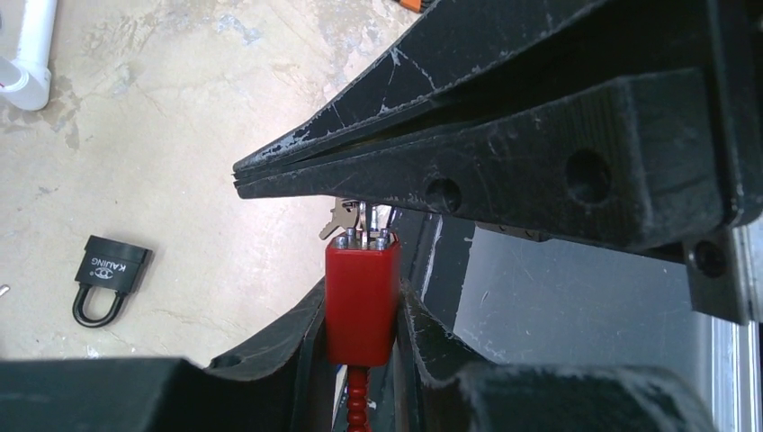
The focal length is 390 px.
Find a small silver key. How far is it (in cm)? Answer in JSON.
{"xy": [345, 213], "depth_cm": 11.2}
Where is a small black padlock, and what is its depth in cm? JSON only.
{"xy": [115, 260], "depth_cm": 38.8}
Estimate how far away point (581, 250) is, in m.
0.548
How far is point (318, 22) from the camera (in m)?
0.544
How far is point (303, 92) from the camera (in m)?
0.513
